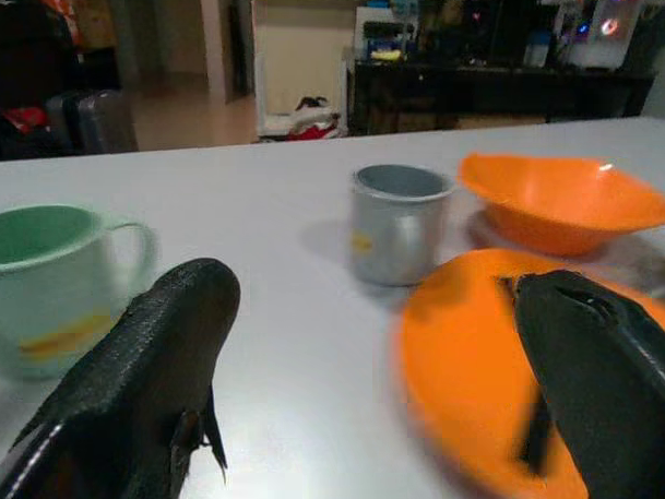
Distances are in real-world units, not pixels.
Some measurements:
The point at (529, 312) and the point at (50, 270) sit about 9 inches from each other.
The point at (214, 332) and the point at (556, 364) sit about 3 inches from each other.
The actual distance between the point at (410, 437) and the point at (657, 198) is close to 13 inches.
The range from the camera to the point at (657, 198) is 16 inches.
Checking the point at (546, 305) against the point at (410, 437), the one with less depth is the point at (546, 305).
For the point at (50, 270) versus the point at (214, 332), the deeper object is the point at (50, 270).
